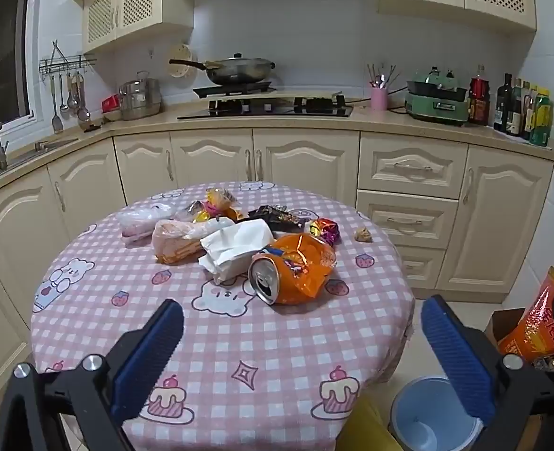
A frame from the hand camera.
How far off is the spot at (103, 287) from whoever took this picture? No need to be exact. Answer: In this image, the depth of the spot at (103, 287) is roughly 0.35 meters.
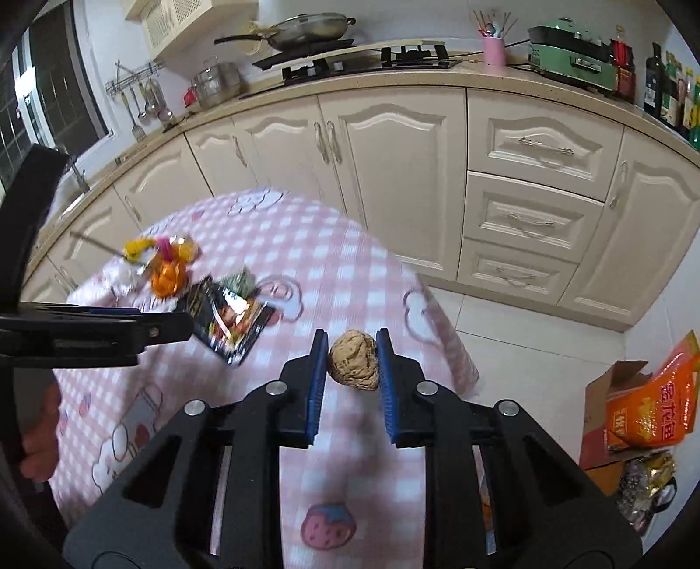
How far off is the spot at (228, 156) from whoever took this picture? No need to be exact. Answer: In this image, the depth of the spot at (228, 156) is roughly 0.99 meters.
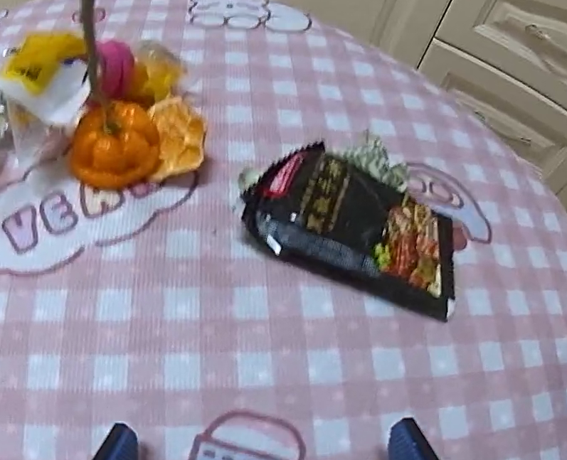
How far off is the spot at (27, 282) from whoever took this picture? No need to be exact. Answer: In this image, the depth of the spot at (27, 282) is roughly 0.14 meters.
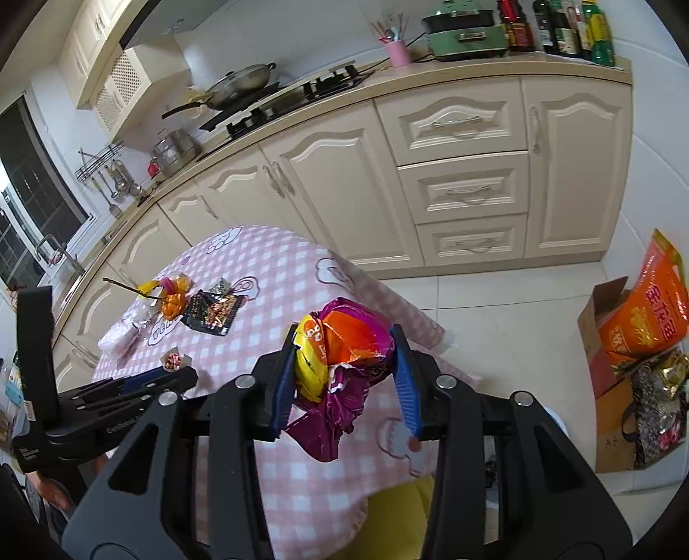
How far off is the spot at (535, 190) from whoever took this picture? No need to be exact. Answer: In this image, the depth of the spot at (535, 190) is roughly 0.65 meters.
